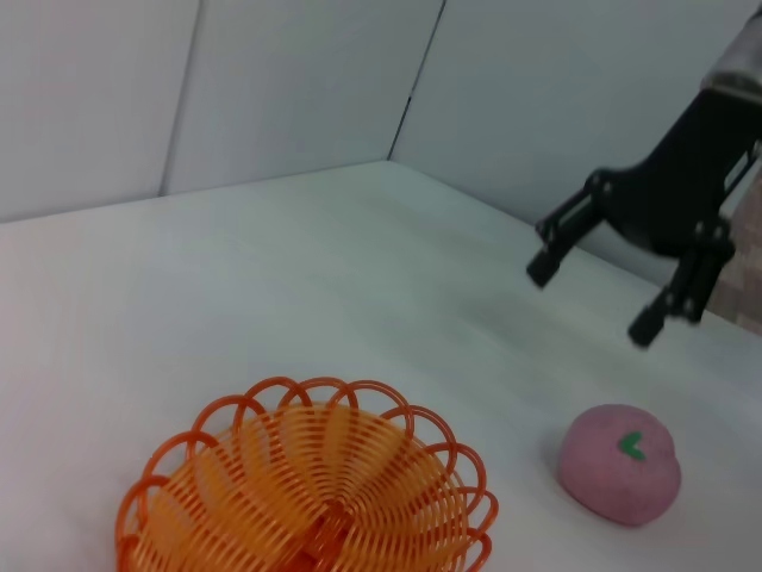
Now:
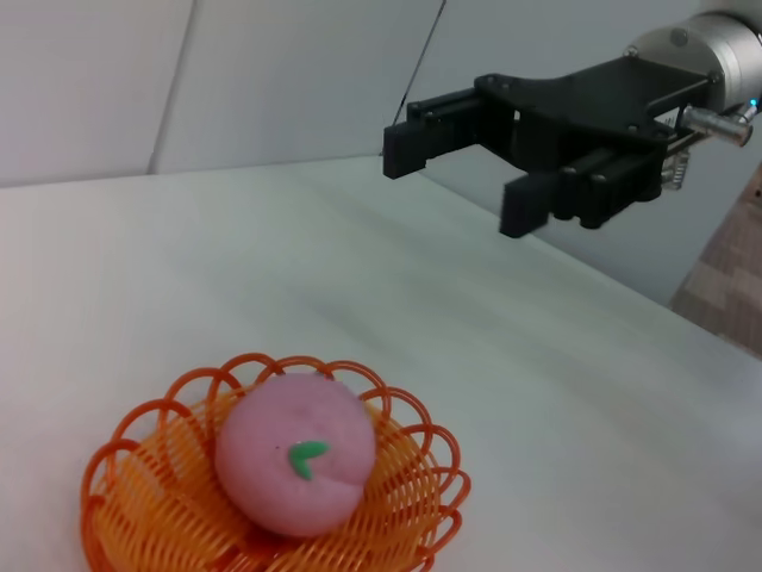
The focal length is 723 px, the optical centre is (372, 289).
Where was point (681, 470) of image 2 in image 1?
[708, 466]
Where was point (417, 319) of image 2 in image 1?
[435, 327]
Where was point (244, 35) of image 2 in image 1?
[248, 52]
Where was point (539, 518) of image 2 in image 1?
[569, 526]
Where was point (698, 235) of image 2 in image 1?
hidden
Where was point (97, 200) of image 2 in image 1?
[112, 226]
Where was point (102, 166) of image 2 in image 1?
[116, 191]
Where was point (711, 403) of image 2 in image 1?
[734, 394]
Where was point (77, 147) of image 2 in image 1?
[90, 174]
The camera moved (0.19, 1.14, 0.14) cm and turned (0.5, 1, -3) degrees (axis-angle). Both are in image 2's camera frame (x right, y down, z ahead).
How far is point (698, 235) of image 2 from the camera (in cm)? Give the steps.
In image 1: hidden, so can't triangulate
Estimated depth ~ 74.0 cm
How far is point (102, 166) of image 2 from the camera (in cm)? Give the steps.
In image 1: (116, 191)
Lens distortion: small
Without the rotation = (116, 191) rotated by (-0.5, -1, 3) degrees = (107, 183)
Shift in y = 183 - 166 = 17 px
Pixels from centre = 183 - 289 = -106 px
Depth = (focal length * move down - pixels from centre * move ahead) / shift = (723 * 1.14 - (-106) * 0.14) / 17 = (824.22 - (-14.84)) / 17 = 839.06 / 17 = 49.4 cm
